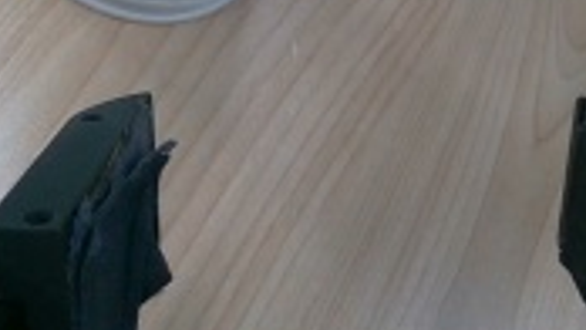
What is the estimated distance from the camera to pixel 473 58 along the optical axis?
23.3cm

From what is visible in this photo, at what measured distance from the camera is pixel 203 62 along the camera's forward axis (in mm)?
197

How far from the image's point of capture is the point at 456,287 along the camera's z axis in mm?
198

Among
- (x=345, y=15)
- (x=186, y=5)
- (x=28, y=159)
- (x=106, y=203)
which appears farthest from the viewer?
(x=345, y=15)

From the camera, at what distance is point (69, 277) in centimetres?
7.1

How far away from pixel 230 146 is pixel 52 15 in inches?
2.25

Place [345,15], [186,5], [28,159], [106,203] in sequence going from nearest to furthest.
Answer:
[106,203], [28,159], [186,5], [345,15]

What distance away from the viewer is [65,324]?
73 mm

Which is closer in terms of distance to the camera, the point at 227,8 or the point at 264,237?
the point at 264,237

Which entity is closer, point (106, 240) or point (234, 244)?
point (106, 240)

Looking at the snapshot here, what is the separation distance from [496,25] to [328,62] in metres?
0.068

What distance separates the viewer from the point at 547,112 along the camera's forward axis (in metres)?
0.236

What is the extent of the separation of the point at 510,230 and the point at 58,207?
0.537ft

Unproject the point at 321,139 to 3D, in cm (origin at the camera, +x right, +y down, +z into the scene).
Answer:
(0.8, -0.7, 20.1)

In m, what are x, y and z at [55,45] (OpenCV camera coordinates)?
(-0.060, -0.030, 0.184)

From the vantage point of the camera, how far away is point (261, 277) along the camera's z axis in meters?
0.179

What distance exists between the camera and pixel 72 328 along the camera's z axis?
0.073 m

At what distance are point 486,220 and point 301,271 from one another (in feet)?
0.198

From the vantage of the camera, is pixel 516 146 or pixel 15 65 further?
pixel 516 146

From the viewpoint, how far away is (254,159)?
0.627ft

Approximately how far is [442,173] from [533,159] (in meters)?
0.034

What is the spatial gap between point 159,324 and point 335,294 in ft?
0.146

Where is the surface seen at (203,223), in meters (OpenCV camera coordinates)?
(-0.022, 0.014, 0.179)
